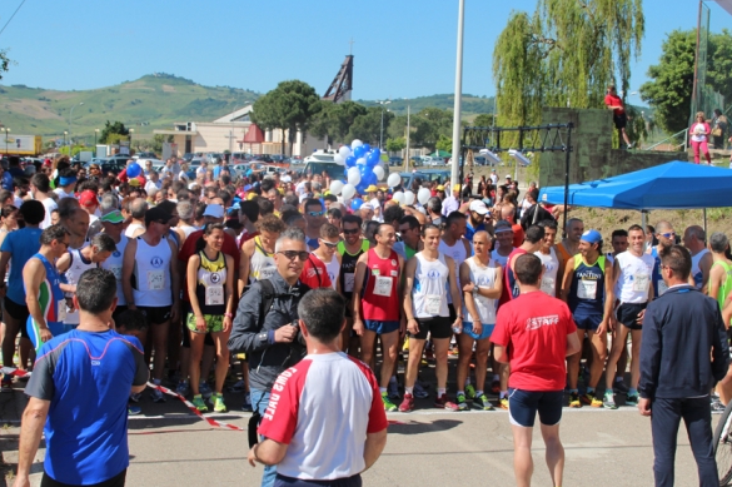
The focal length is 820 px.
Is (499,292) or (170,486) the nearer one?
(170,486)

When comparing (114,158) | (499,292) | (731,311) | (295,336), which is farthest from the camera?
(114,158)

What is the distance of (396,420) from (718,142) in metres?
19.9

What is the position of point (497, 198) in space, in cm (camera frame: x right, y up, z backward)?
(317, 108, -1968)

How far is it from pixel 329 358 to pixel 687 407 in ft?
9.84

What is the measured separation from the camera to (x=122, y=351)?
3.89 m

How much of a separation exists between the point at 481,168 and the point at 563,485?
38.7m

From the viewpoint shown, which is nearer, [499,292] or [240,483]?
[240,483]

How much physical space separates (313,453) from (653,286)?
21.5ft

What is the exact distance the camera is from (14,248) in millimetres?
7609

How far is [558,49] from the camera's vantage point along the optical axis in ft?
90.4

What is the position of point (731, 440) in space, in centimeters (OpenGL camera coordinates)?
(276, -148, -616)

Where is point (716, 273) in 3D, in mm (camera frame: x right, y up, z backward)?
(3601, -309, -8382)

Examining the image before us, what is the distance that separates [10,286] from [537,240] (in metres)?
5.04

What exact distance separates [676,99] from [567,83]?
1181 inches

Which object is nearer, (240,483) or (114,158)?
(240,483)

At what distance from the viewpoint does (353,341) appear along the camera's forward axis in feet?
29.1

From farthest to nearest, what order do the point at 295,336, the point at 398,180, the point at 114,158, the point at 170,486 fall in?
the point at 114,158
the point at 398,180
the point at 170,486
the point at 295,336

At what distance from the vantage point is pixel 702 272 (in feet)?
29.4

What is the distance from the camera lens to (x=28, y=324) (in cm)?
702

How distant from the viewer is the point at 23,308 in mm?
7452

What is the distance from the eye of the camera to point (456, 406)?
8190mm

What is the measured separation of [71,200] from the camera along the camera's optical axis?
742 centimetres
